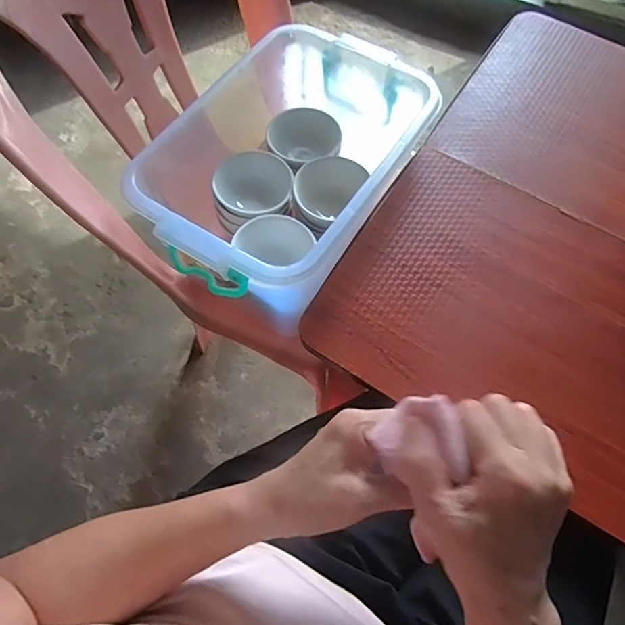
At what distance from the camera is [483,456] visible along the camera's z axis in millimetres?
268

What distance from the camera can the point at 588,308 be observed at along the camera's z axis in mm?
504

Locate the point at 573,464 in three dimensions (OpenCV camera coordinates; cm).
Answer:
(24.0, 14.0, 45.9)

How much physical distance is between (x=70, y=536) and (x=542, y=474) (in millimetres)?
322

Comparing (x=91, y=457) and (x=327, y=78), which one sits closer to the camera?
(x=327, y=78)

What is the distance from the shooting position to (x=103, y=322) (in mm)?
1070

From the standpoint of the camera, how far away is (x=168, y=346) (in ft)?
3.466

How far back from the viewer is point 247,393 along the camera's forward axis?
1.026 metres

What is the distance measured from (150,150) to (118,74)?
0.370ft

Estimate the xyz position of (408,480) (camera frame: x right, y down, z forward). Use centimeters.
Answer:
(5.3, 9.3, 27.6)

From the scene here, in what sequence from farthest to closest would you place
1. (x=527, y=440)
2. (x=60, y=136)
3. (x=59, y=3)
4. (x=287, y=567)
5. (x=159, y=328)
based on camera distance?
(x=60, y=136), (x=159, y=328), (x=59, y=3), (x=287, y=567), (x=527, y=440)

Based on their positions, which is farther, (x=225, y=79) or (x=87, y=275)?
(x=87, y=275)

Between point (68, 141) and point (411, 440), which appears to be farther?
point (68, 141)

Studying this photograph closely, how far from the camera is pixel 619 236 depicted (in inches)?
21.21

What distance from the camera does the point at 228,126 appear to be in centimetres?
61.1

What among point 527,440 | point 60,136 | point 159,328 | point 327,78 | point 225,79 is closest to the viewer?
point 527,440

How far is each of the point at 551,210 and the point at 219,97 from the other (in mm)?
399

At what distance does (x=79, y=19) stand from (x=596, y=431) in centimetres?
63.9

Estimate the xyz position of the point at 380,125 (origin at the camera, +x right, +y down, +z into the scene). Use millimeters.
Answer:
(88, -243, 649)

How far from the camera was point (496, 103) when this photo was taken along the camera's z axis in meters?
0.616

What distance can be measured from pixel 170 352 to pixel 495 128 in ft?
2.476

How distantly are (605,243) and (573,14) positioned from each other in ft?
3.392

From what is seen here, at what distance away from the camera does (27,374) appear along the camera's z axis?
1.010 meters
